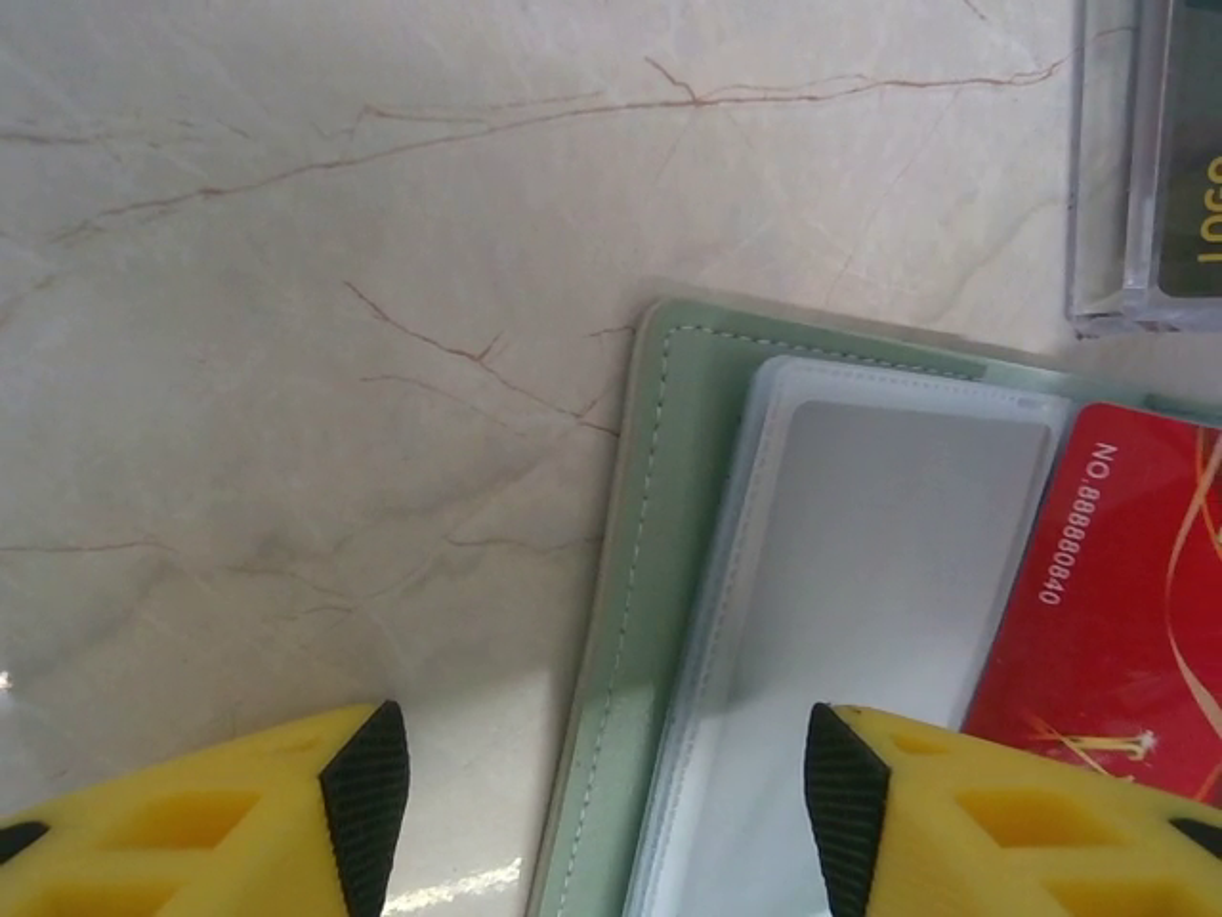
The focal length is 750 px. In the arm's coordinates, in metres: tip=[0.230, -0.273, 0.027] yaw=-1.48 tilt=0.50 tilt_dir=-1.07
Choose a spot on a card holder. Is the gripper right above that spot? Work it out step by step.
Card holder: pixel (659, 574)
Going straight down, the gripper lands at: (575, 707)
Offset right in the image ≈ 0.012 m
Offset up in the image ≈ 0.017 m
Image right, in the arm's axes = (cos(yaw), sin(yaw)) = (cos(-1.48), sin(-1.48)) = (0.091, -0.996)
Image up, in the arm's axes = (-sin(yaw), cos(yaw)) = (0.996, 0.091)
Move = offset right · image right + offset up · image up = 0.012 · (0.091, -0.996) + 0.017 · (0.996, 0.091) = (0.018, -0.010) m
Goal = tip + move = (0.230, -0.273) + (0.018, -0.010) = (0.248, -0.283) m
Distance to move = √(0.018² + (-0.010)²) = 0.021 m
Lined up (within 0.02 m)? 0.021 ≥ 0.02, so no
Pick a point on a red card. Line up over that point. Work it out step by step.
Red card: pixel (1127, 593)
Going straight down, the gripper lands at: (575, 707)
Offset right in the image ≈ 0.082 m
Offset up in the image ≈ 0.009 m
Image right, in the arm's axes = (cos(yaw), sin(yaw)) = (cos(-1.48), sin(-1.48)) = (0.091, -0.996)
Image up, in the arm's axes = (-sin(yaw), cos(yaw)) = (0.996, 0.091)
Move = offset right · image right + offset up · image up = 0.082 · (0.091, -0.996) + 0.009 · (0.996, 0.091) = (0.016, -0.081) m
Goal = tip + move = (0.230, -0.273) + (0.016, -0.081) = (0.246, -0.354) m
Distance to move = √(0.016² + (-0.081)²) = 0.083 m
Already lined up (within 0.02 m)? 0.083 ≥ 0.02, so no
